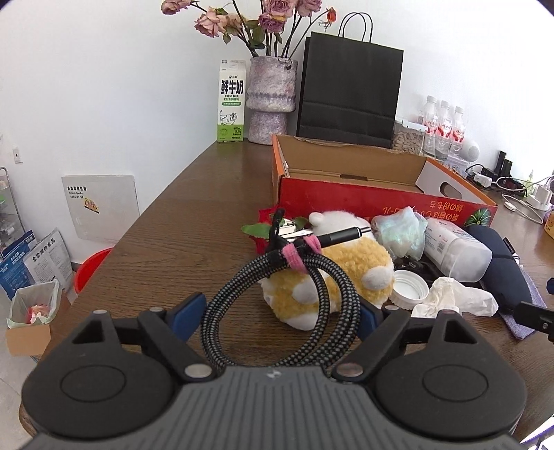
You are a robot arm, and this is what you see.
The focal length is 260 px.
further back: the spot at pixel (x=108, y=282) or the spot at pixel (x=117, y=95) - the spot at pixel (x=117, y=95)
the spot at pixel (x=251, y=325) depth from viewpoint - 7 inches
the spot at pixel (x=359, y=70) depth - 21 inches
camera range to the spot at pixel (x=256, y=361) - 6 inches
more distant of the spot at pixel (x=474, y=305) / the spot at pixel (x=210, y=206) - the spot at pixel (x=210, y=206)
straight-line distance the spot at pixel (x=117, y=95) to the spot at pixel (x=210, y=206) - 28 inches
